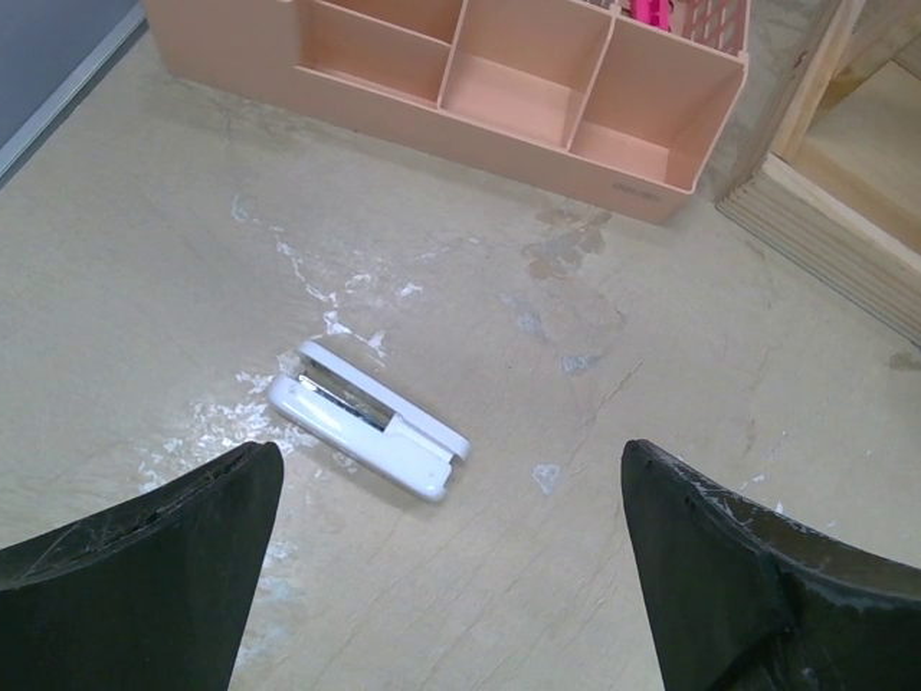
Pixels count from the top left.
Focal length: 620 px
Give your best guess for how wide the white stapler is. Round it. Write numbers in words. Answer: Four centimetres
